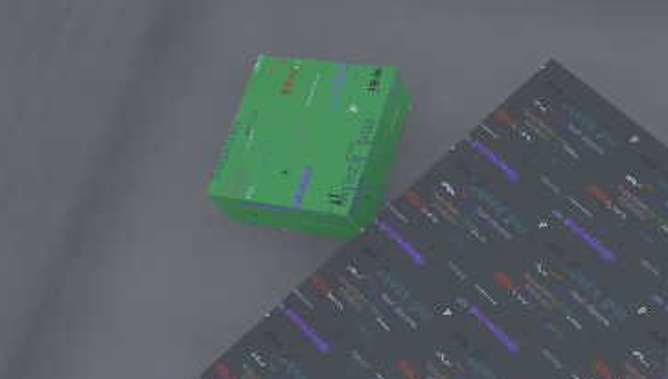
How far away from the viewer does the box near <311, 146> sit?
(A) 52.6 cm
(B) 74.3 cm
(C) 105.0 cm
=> A
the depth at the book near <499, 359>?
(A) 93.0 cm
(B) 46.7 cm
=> B
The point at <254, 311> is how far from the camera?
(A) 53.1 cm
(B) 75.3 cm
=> A
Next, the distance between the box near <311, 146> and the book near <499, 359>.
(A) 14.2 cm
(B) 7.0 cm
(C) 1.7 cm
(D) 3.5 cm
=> A
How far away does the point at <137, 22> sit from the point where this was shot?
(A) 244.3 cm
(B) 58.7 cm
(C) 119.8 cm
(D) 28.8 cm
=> B
